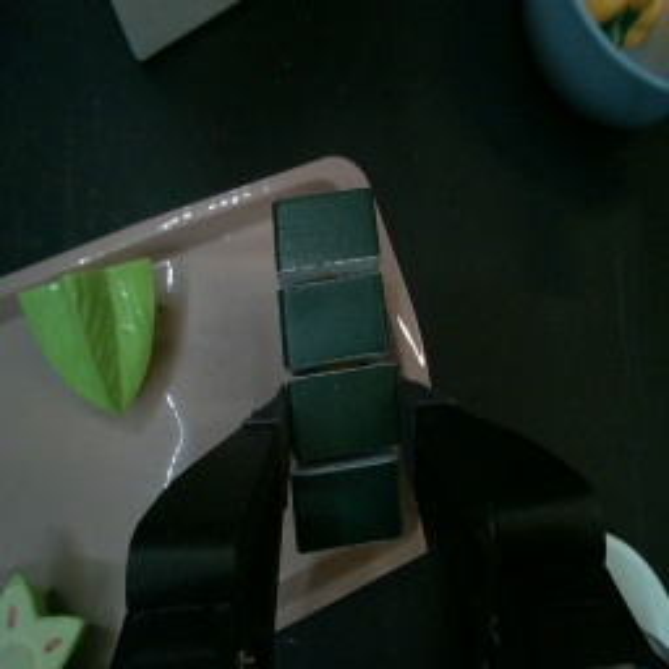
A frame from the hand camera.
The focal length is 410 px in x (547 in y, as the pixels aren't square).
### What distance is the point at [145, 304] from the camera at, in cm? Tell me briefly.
About 13.6 cm from the camera.

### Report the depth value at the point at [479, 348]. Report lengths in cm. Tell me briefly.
About 16.3 cm from the camera.

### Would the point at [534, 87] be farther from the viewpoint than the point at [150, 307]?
Yep

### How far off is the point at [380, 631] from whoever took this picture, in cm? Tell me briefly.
Its depth is about 15.7 cm.

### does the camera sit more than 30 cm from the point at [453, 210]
Nope

